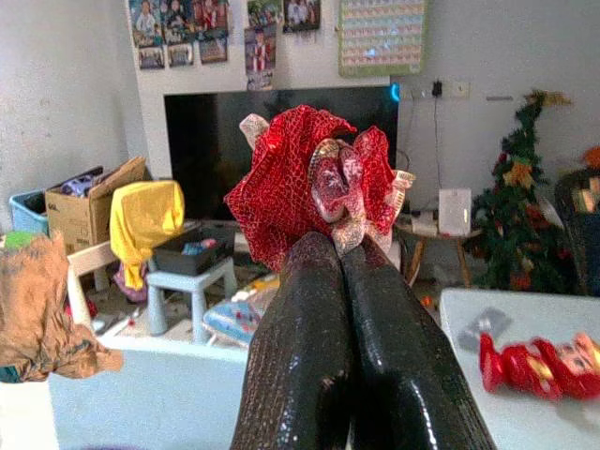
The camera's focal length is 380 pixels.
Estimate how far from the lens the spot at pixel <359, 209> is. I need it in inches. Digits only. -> 4
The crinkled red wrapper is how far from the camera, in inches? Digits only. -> 4
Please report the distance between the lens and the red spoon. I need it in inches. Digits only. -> Red spoon not visible.
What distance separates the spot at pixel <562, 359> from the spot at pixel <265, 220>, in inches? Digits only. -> 26
